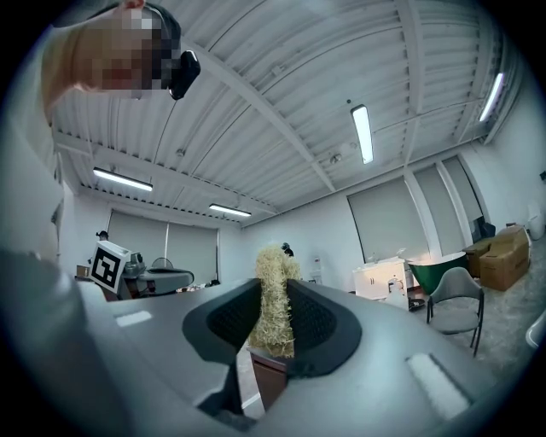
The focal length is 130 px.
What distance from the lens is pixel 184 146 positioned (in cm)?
151.3

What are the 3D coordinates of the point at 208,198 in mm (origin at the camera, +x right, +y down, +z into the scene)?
(-1708, -478, 3076)

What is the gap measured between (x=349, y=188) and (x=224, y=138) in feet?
9.646

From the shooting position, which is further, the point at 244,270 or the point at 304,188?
the point at 244,270

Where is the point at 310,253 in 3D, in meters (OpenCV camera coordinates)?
(0.937, 0.966, 3.239)

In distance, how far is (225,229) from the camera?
4.679m

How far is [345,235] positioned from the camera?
282.1 centimetres

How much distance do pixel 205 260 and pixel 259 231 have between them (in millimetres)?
2150

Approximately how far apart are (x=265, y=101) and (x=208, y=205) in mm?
3080

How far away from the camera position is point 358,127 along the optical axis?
3.931 feet

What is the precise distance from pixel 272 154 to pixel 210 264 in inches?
158.14

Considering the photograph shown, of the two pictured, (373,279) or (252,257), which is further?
(252,257)

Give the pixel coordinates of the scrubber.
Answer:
(274, 299)

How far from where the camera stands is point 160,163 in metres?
1.667

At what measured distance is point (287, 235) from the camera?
380.4 centimetres

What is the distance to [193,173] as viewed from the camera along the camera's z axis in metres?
2.098

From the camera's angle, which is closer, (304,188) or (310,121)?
(310,121)

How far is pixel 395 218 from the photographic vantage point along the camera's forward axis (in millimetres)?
2235
